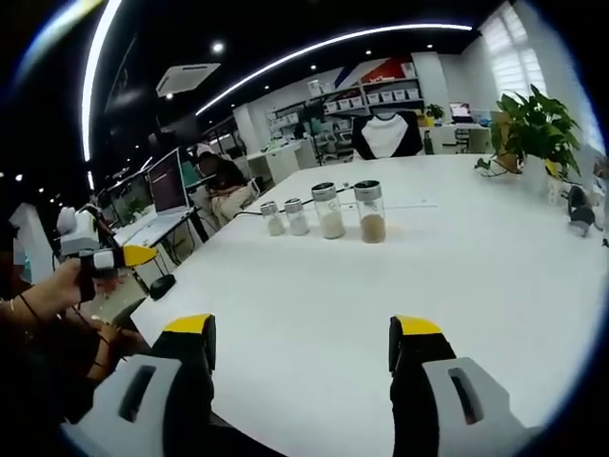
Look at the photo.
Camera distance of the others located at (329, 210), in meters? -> 0.434m or so.
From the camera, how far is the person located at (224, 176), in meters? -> 2.158m, roughly.
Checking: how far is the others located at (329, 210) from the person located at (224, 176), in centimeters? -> Somewhere around 205.4cm.
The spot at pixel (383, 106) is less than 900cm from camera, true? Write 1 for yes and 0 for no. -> 1
